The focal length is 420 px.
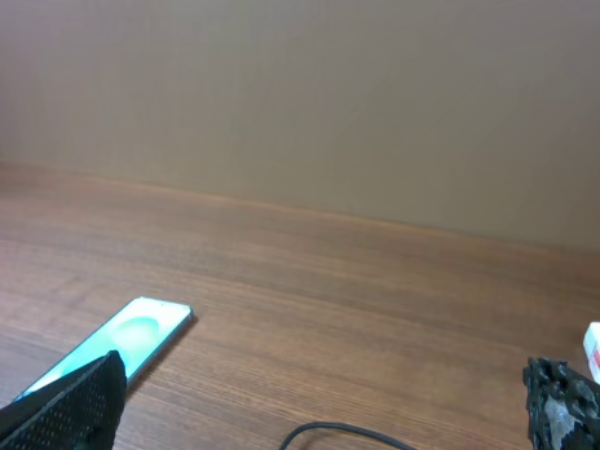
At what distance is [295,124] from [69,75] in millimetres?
423

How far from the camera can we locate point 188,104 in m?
0.69

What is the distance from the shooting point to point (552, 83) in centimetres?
49.8

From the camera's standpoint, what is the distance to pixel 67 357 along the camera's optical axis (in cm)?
36.6

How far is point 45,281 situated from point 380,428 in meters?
0.40

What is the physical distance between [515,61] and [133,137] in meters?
0.62

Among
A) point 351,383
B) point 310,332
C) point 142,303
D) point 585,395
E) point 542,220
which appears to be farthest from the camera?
point 542,220

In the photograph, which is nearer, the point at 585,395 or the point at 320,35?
the point at 585,395

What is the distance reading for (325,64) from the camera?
1.930ft

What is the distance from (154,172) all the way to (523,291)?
24.48 inches

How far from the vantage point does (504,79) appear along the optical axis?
0.52m

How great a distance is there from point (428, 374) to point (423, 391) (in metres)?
0.02

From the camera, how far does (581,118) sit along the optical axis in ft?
1.65

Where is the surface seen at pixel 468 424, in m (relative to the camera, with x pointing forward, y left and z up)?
(0.306, -0.127, -0.150)

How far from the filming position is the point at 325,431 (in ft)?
1.00

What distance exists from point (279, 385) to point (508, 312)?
0.26 meters

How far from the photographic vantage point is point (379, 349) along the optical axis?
15.05 inches

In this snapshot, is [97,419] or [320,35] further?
[320,35]

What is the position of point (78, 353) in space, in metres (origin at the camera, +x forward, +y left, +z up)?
(0.369, 0.188, -0.110)

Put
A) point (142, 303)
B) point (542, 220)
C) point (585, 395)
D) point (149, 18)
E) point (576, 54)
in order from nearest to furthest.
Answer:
1. point (585, 395)
2. point (142, 303)
3. point (576, 54)
4. point (542, 220)
5. point (149, 18)

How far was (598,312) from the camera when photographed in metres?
0.43

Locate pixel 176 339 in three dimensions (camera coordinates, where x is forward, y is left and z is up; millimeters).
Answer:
(395, 113, -106)

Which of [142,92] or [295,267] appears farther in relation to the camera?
[142,92]
